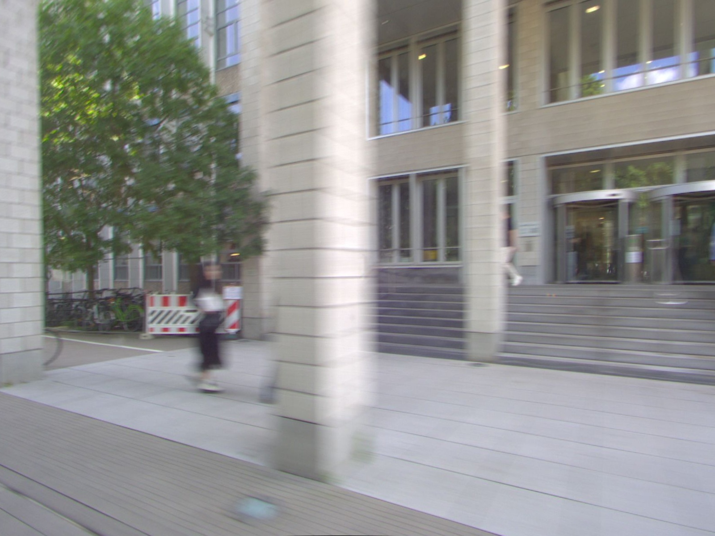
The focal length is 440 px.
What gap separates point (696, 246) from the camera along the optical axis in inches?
481

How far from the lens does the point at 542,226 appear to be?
40.8 feet

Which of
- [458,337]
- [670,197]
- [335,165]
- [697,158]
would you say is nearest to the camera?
[335,165]

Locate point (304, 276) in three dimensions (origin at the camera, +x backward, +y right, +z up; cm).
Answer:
(-316, -39, -6)

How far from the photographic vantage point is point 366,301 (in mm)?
3523

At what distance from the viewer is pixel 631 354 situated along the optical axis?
7.15m

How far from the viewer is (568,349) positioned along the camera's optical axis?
7600mm

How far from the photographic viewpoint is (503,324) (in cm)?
821

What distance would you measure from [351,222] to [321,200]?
354 millimetres

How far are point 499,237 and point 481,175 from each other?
112 centimetres

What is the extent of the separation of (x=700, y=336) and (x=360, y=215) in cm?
671

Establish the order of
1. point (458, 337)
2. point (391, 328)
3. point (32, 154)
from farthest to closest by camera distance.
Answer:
point (391, 328)
point (458, 337)
point (32, 154)

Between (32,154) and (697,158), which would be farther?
(697,158)

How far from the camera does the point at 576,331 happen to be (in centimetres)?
802

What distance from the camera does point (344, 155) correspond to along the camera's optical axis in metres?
3.27

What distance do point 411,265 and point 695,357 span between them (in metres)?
8.29

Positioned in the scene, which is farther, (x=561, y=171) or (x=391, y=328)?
(x=561, y=171)

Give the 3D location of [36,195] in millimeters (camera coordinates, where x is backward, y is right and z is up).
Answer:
(-6170, -4645, 1014)

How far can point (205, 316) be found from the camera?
17.5ft

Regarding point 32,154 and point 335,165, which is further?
point 32,154

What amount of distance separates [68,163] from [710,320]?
12.7 m

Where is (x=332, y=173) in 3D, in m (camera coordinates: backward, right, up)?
(-3.11, -0.18, 0.64)

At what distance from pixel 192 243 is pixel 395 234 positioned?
762 centimetres
